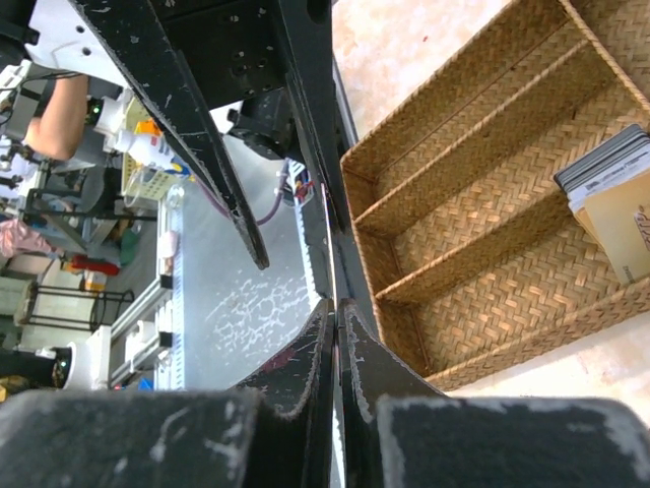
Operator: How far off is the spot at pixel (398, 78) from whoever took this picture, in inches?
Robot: Depth: 20.9 inches.
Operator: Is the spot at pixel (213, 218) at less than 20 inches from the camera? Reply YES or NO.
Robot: NO.
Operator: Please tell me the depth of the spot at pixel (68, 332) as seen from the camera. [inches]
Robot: I'd estimate 141.5 inches.
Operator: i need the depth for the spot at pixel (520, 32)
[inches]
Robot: The spot at pixel (520, 32) sits about 14.5 inches away.
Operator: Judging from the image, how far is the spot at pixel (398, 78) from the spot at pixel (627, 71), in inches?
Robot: That's roughly 10.3 inches.
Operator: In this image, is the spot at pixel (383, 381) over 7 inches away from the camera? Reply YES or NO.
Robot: NO.
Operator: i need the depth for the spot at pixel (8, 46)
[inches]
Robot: Somewhere near 15.7 inches.
